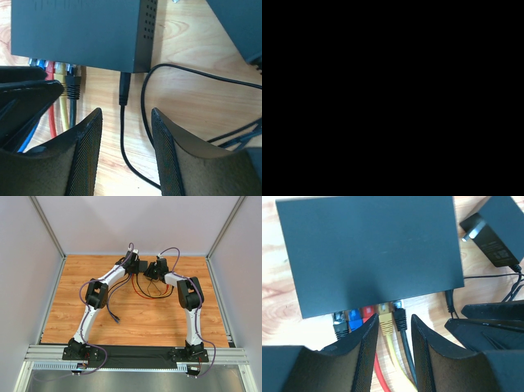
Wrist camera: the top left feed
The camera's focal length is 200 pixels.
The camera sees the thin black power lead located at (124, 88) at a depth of 146mm.
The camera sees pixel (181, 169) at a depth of 67mm.
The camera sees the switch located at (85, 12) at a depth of 146mm.
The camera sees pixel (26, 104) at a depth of 135mm.
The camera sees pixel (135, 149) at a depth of 167mm.
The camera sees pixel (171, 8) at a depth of 135mm.
